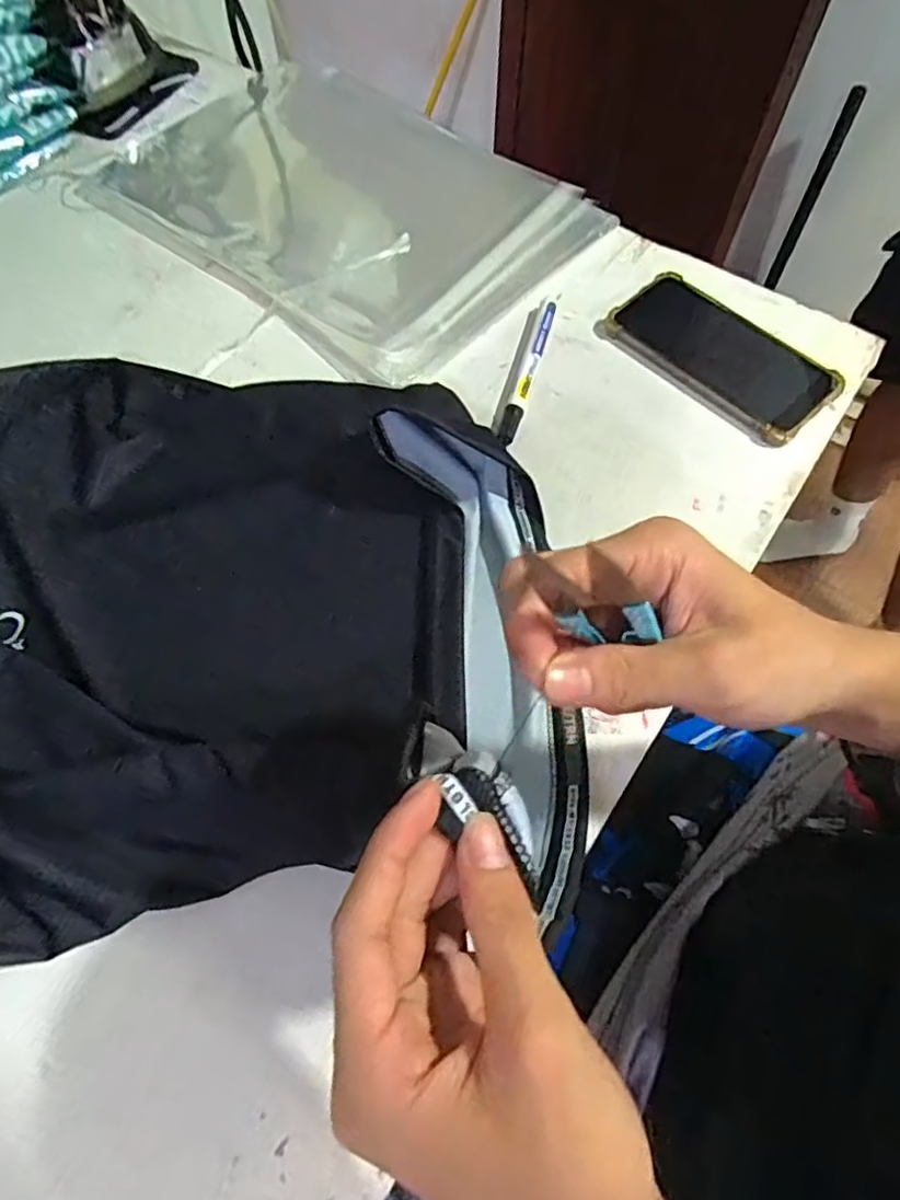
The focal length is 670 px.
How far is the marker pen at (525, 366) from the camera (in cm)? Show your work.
Opposite edges: (548, 300), (501, 444)
Real span across the line of sight: about 11.3 cm
Span in pixels = sqrt((548 - 501)^2 + (444 - 300)^2) = 151 px
Distance from the camera = focal length * real span / span in pixels = 670 * 11.3 / 151 = 50.1 cm
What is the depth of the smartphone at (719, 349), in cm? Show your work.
Opposite edges: (633, 294), (814, 416)
Real span across the line of sight: about 16.4 cm
Span in pixels = sqrt((814 - 633)^2 + (416 - 294)^2) = 218 px
Distance from the camera = focal length * real span / span in pixels = 670 * 16.4 / 218 = 50.4 cm
